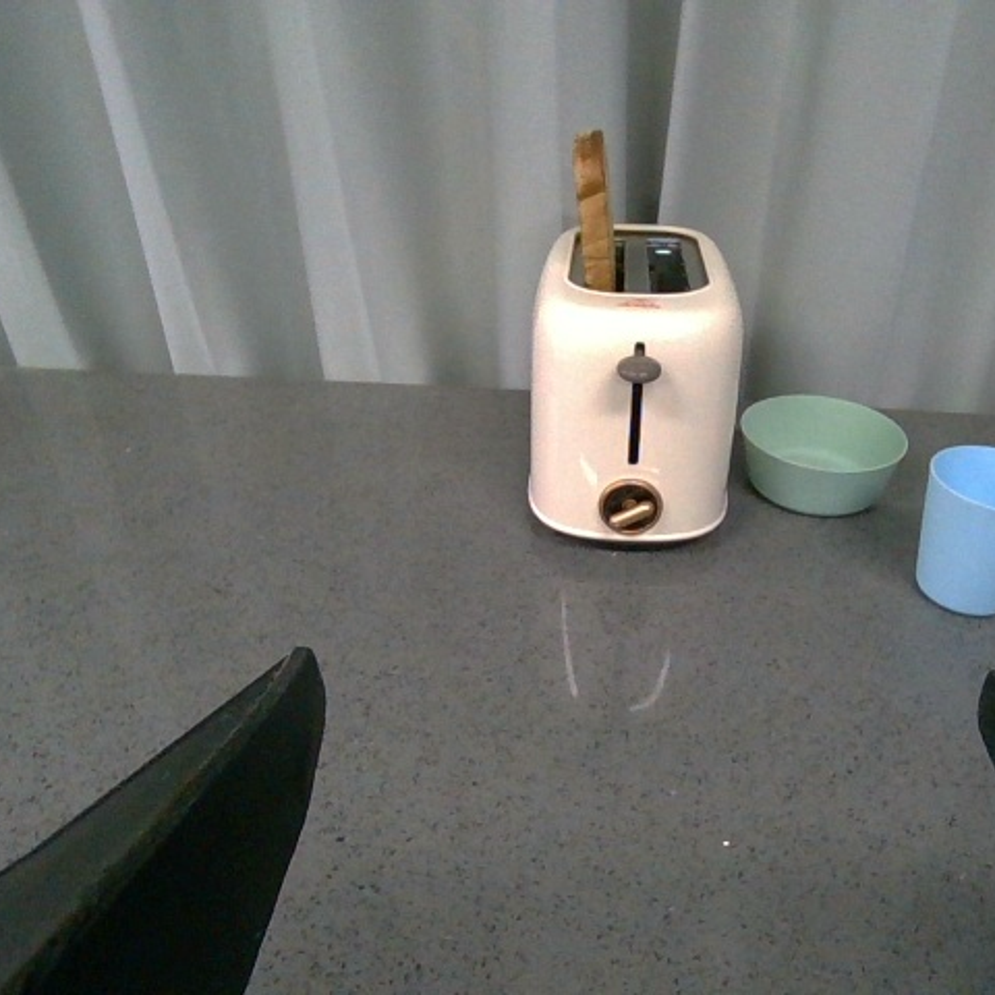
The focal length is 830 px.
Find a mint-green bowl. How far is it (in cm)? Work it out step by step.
Location: (813, 444)
Edges: (747, 455), (902, 455)
Apparent span = 902 - 747 = 155 px
Physical span ~ 11.5 cm
Distance from the camera = focal length * physical span / apparent span = 830 * 11.5 / 155 = 61.6 cm
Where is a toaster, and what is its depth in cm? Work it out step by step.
Location: (635, 363)
Edges: (534, 382), (737, 387)
Apparent span = sqrt((737 - 534)**2 + (387 - 382)**2) = 203 px
Physical span ~ 12.2 cm
Distance from the camera = focal length * physical span / apparent span = 830 * 12.2 / 203 = 49.9 cm
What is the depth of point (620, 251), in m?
0.605
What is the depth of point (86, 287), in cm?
77.0
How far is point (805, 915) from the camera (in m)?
0.336
